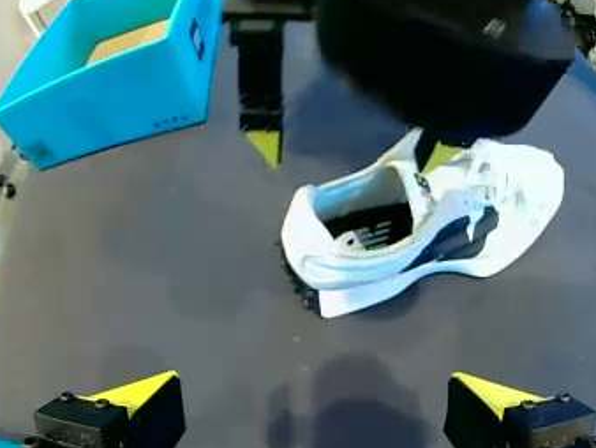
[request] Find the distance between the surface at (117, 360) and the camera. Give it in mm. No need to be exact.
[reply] 329 millimetres
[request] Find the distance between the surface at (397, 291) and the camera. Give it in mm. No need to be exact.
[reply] 321 millimetres
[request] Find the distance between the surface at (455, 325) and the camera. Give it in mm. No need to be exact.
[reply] 302 millimetres
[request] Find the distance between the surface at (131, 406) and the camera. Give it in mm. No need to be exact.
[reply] 75 millimetres
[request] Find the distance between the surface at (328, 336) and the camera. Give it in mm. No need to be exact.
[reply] 316 millimetres
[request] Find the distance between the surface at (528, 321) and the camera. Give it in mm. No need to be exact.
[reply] 290 millimetres
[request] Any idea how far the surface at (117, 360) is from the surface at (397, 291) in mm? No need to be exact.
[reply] 284 millimetres
